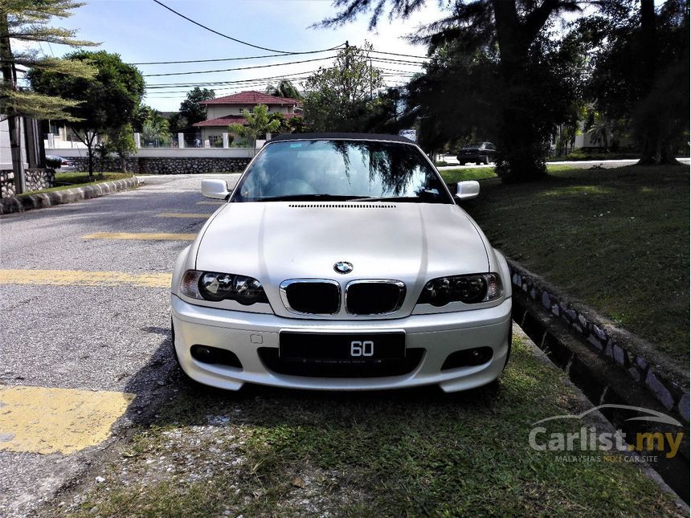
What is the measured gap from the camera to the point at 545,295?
4.43 meters

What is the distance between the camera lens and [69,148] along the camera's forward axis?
1315 inches

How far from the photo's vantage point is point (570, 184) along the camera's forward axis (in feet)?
32.9

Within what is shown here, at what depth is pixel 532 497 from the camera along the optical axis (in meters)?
2.07

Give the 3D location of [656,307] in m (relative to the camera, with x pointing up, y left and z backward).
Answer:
(-0.32, -2.04, -3.59)

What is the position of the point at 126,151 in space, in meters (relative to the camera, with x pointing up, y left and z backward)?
(4.92, 10.00, -24.97)

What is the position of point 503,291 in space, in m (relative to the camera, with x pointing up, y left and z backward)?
(-0.17, -0.80, -2.77)

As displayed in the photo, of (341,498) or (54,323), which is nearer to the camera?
(341,498)

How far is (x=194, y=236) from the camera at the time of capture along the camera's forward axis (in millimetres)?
7699

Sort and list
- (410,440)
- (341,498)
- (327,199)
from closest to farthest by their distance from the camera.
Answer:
(341,498) < (410,440) < (327,199)

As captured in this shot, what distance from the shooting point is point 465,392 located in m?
2.90

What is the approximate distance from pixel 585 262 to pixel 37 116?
41.0 ft

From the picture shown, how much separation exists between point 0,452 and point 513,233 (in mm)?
5641

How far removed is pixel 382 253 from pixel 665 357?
66.5 inches

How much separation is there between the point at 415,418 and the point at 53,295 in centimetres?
357

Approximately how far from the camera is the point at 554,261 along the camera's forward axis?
5094 millimetres

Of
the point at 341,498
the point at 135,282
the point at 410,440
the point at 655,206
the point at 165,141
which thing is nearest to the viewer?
the point at 341,498

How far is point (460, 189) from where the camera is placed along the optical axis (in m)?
4.13

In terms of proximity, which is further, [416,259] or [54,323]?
[54,323]

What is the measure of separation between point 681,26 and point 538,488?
589cm

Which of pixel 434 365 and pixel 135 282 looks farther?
pixel 135 282

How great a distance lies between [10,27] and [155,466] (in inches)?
512

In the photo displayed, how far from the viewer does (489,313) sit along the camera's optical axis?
2658 mm
